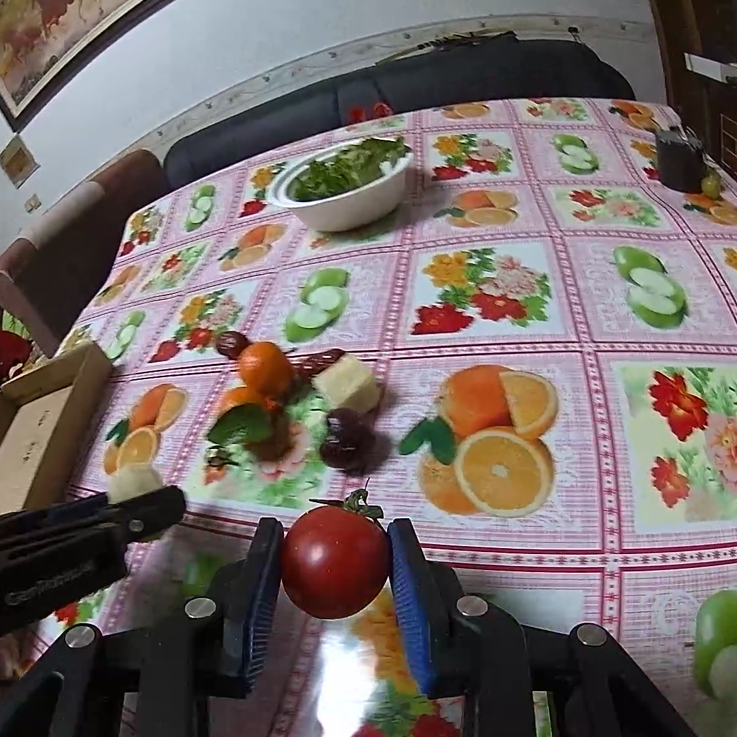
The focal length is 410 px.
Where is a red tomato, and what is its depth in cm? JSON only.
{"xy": [334, 553], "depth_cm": 10.4}
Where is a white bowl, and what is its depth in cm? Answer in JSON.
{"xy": [363, 205], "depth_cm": 32.7}
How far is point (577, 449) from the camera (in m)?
0.169
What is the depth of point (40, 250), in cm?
109.0
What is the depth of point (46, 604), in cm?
9.8
